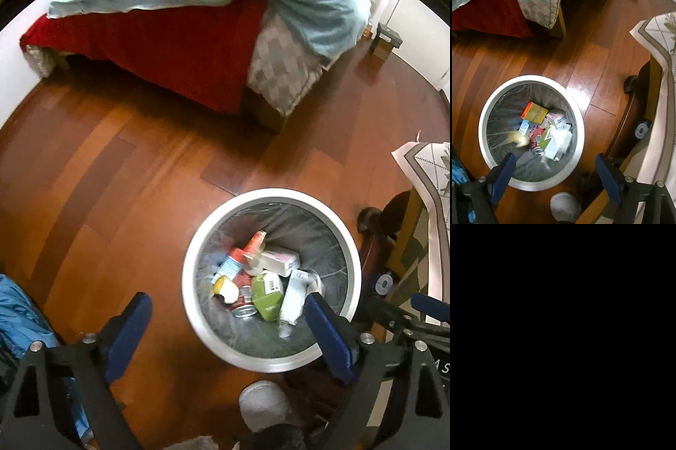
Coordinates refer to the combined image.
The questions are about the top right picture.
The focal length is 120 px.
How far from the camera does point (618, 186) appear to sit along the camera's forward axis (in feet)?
0.21

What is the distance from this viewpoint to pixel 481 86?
59.0cm

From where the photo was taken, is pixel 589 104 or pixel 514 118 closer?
pixel 514 118

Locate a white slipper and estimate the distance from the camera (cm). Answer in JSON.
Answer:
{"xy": [564, 204], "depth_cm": 38.5}

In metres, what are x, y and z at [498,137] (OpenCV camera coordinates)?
(-0.183, 0.070, 0.295)

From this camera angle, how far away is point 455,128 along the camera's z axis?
584 millimetres

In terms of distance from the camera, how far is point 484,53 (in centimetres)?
62.5

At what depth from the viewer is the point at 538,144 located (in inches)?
15.50

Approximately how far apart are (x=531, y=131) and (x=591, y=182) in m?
0.31

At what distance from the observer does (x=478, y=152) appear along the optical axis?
1.768 ft

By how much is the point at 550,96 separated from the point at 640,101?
0.34m

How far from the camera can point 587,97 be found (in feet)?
1.65

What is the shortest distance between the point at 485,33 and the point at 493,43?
22.3 centimetres

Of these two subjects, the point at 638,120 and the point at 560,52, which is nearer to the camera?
the point at 638,120

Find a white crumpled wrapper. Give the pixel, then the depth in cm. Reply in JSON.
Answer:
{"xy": [563, 139], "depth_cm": 32.4}

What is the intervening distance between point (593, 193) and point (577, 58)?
1.974 feet

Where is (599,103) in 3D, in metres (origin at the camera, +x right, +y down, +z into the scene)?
(0.148, -0.038, 0.494)

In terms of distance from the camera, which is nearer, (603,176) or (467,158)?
(603,176)

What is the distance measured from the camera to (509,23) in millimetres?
401
